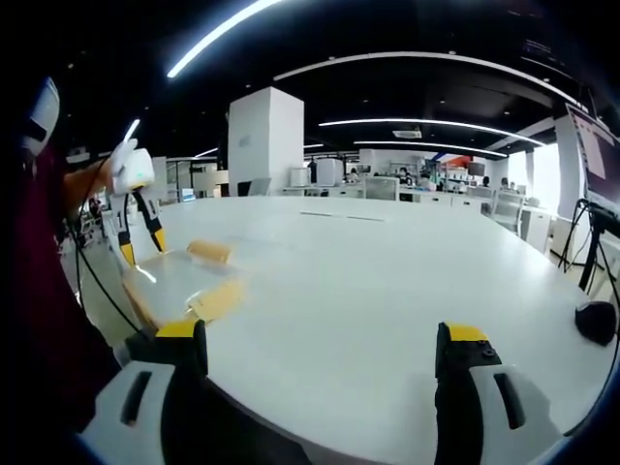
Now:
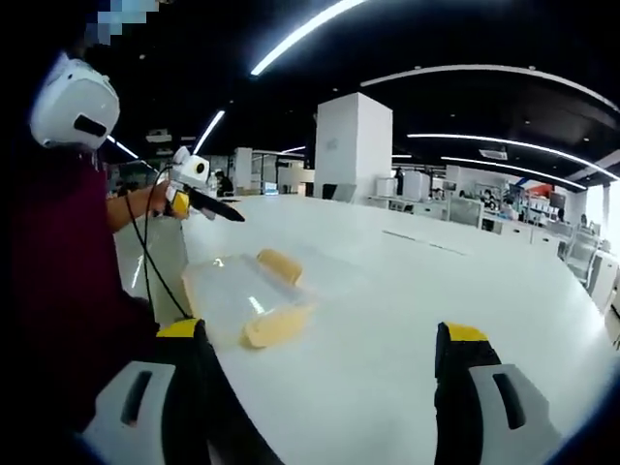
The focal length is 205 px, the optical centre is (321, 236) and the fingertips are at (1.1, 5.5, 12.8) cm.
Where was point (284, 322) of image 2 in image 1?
[224, 297]
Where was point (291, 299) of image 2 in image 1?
[226, 278]
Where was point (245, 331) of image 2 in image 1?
[191, 307]
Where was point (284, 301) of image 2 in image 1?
[220, 280]
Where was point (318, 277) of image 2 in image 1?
[247, 257]
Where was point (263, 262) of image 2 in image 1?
[193, 252]
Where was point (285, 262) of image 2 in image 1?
[213, 248]
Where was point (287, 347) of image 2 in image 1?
[232, 315]
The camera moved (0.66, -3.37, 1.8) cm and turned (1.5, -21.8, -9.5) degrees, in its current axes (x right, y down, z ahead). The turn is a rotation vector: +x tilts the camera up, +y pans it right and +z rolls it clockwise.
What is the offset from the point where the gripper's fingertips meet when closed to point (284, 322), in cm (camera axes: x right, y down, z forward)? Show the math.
Same point in image 1: (224, 297)
Lens distortion: too large to triangulate
Depth by eye: about 19.6 cm
Right of the camera: about -3.9 cm
Down from the camera: about 8.9 cm
Offset = (right, down, depth) - fingertips = (-3.9, 8.9, 19.6) - (1.1, 5.5, 12.8) = (-5.0, 3.4, 6.8) cm
Between the fingers? no
